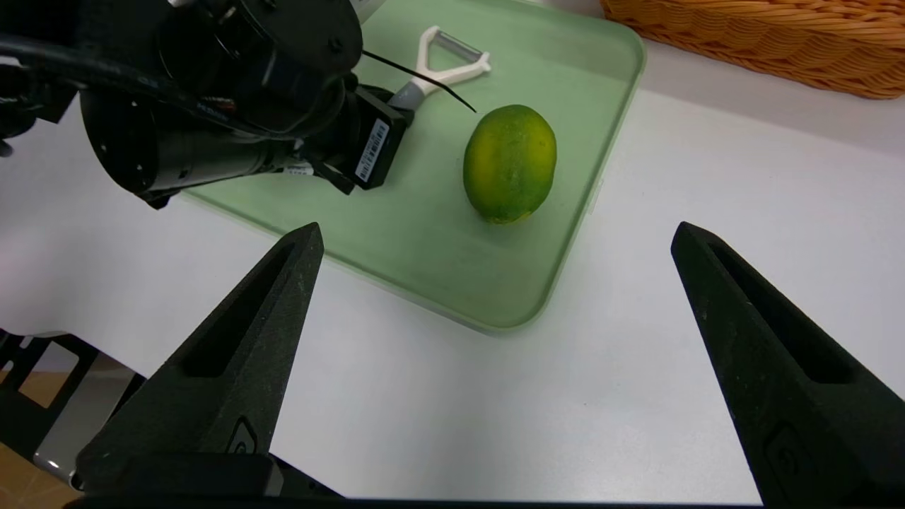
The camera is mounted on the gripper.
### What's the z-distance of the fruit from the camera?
Approximately 293 mm

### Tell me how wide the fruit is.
Approximately 62 mm

